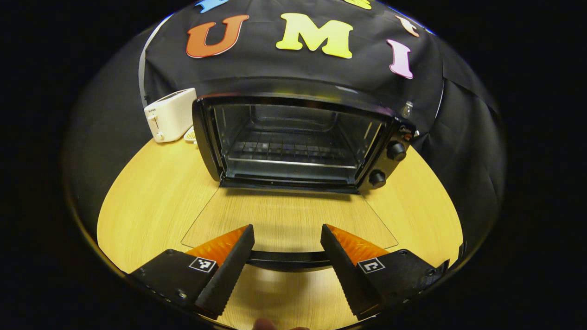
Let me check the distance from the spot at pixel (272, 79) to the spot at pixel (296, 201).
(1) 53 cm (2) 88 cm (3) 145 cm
1
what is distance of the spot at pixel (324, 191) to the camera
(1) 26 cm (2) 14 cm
1
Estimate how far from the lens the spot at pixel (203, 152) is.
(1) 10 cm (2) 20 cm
2
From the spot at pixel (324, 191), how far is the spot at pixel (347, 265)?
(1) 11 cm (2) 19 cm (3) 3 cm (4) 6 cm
2
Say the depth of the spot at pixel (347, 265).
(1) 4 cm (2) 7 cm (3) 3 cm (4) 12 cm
2
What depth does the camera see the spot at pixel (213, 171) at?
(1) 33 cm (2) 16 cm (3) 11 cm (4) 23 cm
4
